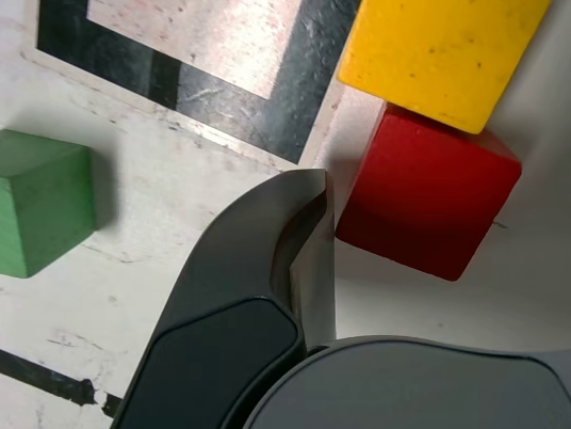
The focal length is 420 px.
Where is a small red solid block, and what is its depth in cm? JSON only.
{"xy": [428, 199], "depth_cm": 11.0}
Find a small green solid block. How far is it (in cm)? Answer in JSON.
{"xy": [29, 199], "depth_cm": 14.5}
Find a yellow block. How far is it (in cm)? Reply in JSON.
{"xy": [450, 34], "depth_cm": 9.7}
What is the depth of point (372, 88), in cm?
10.5
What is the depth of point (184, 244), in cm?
18.1
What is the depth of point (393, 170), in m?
0.109
